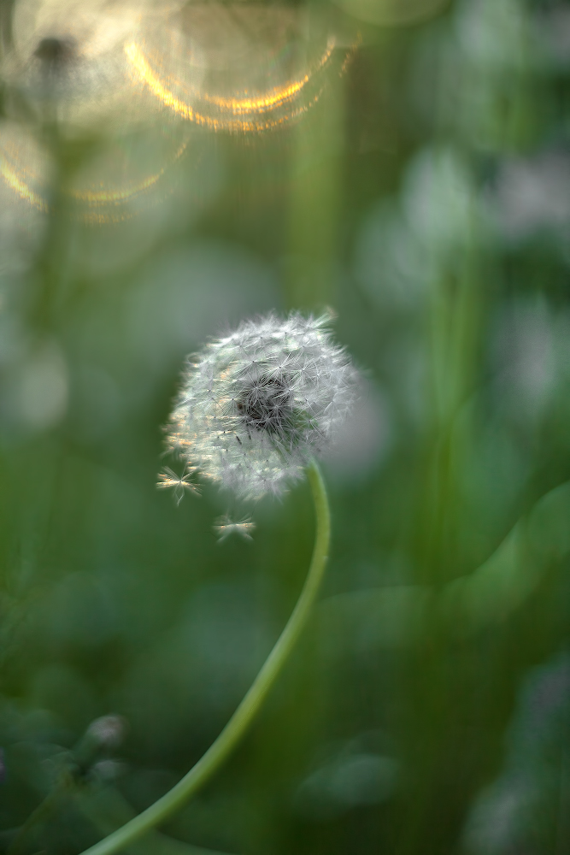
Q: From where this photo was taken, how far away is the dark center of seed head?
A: 5 in
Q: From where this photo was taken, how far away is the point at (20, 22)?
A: 7 in
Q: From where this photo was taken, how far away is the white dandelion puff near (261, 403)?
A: 5 in
